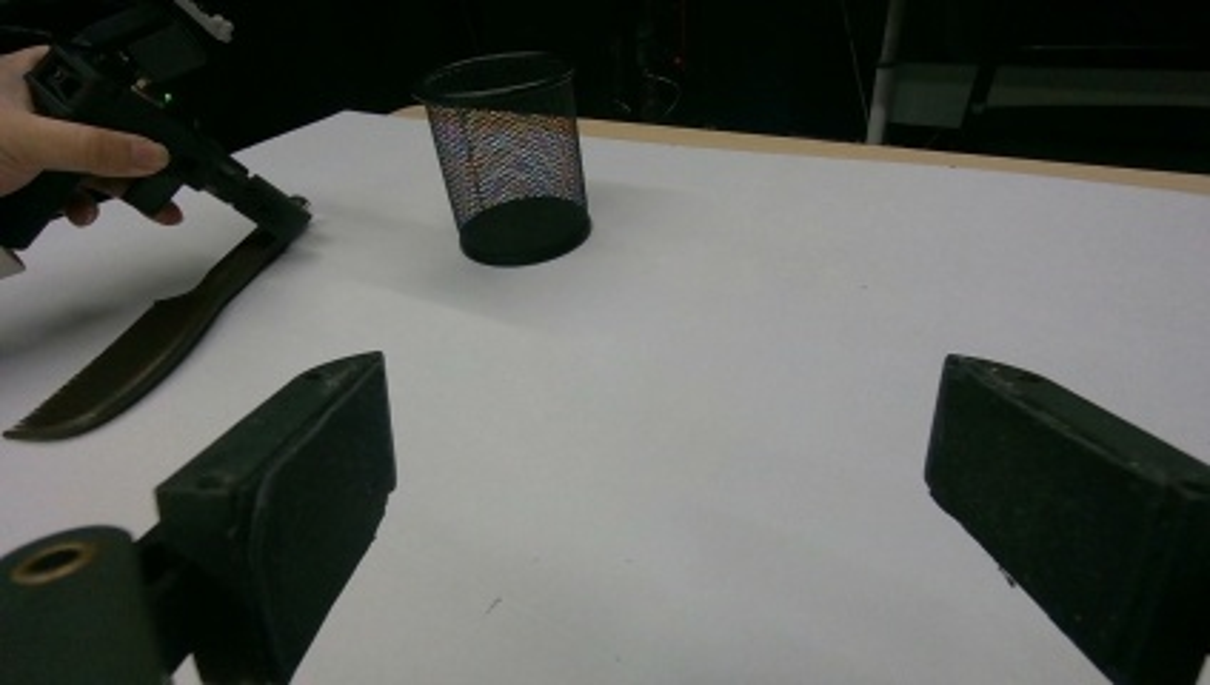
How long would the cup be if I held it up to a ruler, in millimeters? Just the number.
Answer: 127
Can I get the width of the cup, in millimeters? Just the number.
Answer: 73
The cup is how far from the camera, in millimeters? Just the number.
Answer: 301
